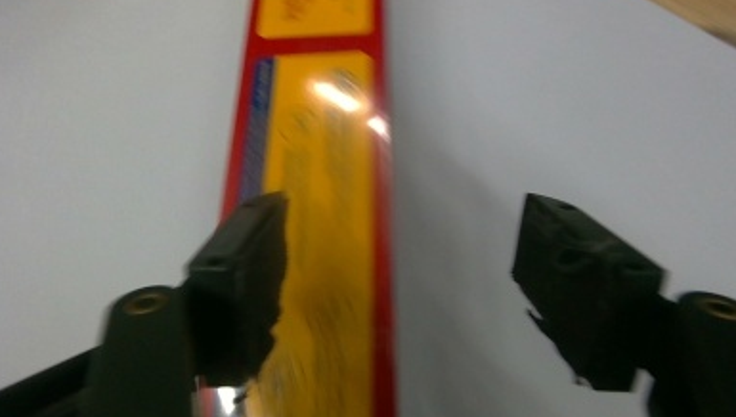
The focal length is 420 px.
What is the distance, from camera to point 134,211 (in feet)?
0.594

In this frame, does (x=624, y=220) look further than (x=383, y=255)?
Yes

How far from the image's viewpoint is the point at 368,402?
0.309 ft

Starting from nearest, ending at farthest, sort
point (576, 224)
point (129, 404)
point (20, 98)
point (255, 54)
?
point (129, 404) → point (576, 224) → point (255, 54) → point (20, 98)

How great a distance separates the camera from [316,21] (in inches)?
6.17

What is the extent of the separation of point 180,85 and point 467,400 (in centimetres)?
19.4

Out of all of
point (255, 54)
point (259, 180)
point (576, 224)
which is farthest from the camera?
point (255, 54)

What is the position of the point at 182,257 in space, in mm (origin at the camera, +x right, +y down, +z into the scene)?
(-79, 21, 174)

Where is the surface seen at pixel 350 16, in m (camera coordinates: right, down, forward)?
(-0.007, -0.073, 0.157)

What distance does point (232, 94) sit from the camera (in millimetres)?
203

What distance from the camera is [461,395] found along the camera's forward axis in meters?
0.156

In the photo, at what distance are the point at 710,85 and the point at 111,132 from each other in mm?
294

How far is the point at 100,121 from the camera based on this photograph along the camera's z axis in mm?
197

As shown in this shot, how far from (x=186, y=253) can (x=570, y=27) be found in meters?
0.222

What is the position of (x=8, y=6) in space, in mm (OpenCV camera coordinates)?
(-198, -111, 222)

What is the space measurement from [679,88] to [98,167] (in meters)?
0.283

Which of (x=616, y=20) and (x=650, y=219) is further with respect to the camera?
(x=616, y=20)

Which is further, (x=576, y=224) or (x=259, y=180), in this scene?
(x=259, y=180)

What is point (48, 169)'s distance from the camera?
18.8 centimetres

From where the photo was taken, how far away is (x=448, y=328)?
0.165 meters

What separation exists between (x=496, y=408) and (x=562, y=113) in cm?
13.6

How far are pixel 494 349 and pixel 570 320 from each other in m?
0.089

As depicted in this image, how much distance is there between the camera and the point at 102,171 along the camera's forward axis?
0.188m
